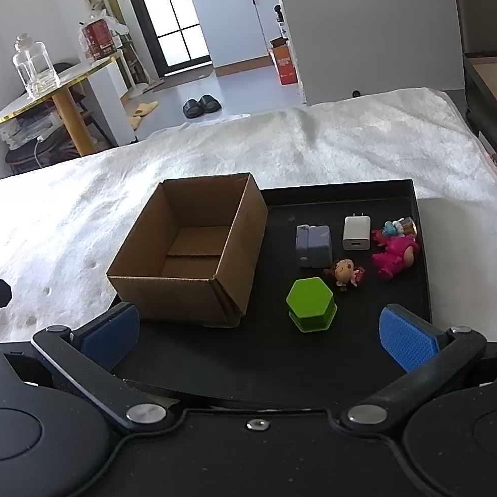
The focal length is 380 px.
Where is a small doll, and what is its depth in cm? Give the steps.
Pixel: (344, 271)
Endpoints: (336, 262), (357, 285)
Apparent span = sqrt((357 - 336)**2 + (285 - 262)**2) = 31 px
True span ~ 3.7 cm
Distance = focal length * true span / apparent span = 380 * 3.7 / 31 = 45.4 cm
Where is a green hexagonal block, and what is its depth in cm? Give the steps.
Pixel: (310, 300)
Endpoints: (288, 308), (334, 301)
Apparent span = sqrt((334 - 288)**2 + (308 - 301)**2) = 47 px
True span ~ 4.9 cm
Distance = focal length * true span / apparent span = 380 * 4.9 / 47 = 39.6 cm
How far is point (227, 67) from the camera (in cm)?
289.4
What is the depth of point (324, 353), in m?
0.373
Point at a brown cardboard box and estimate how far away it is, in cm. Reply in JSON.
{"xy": [187, 257], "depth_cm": 53.7}
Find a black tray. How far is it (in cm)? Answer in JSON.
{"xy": [263, 362], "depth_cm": 38.2}
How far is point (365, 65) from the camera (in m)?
1.635
